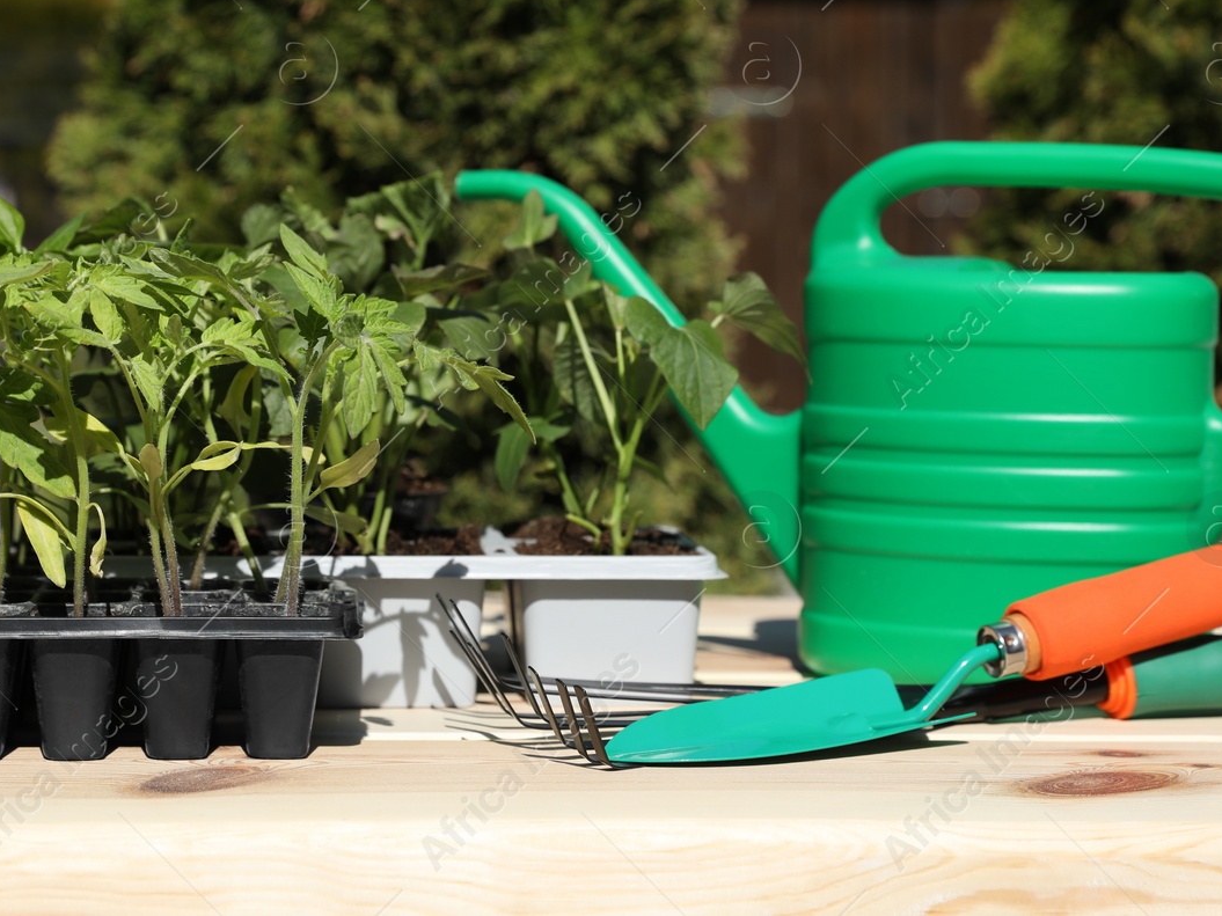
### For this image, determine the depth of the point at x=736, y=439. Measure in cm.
About 99.3 cm.

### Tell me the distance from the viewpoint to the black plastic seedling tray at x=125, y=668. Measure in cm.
The camera is 84.0 cm from the black plastic seedling tray at x=125, y=668.

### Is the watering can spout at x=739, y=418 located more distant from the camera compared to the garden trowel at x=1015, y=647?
yes

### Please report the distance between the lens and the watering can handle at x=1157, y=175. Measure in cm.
It's about 93.9 cm away.

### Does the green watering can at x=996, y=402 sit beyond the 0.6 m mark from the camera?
yes

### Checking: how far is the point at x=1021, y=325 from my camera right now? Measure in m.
0.900 m.

